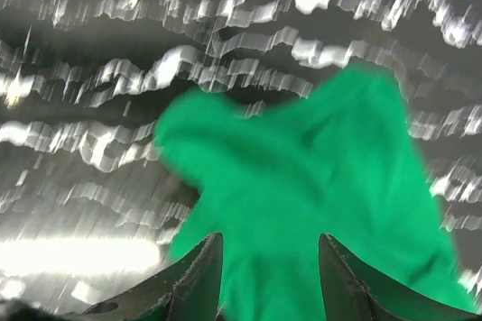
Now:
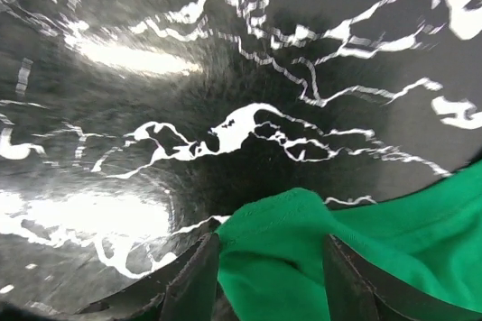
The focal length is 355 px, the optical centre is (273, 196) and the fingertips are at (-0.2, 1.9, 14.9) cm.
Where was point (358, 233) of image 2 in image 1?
[248, 125]
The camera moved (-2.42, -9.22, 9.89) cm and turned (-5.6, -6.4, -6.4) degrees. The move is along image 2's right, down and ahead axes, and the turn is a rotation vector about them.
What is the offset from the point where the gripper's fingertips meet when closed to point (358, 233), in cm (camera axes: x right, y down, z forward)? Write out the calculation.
Match in image 1: (248, 125)
Lens distortion: small
Without the rotation = (248, 125) rotated by (5.6, 6.4, 6.4) degrees = (298, 88)
Shift in y = 88 - 233 = -145 px
Pixels from centre = 88 - 196 = -108 px
Depth = (focal length * move down - pixels from centre * move ahead) / shift = (355 * (-9.22) - (-108) * 9.89) / (-145) = (-3273.1 - (-1068.12)) / (-145) = -2204.98 / (-145) = 15.2 cm
Right of the camera = (x - centre x) * depth / focal length = (358 - 273) * 15.2 / 355 = 3.6 cm
Down from the camera = (y - centre y) * depth / focal length = (233 - 196) * 15.2 / 355 = 1.6 cm
Offset = (right, down, depth) - fingertips = (3.6, 1.6, 15.2) - (-0.2, 1.9, 14.9) = (3.8, -0.3, 0.3) cm
If I closed now, would that point be between the fingertips? maybe
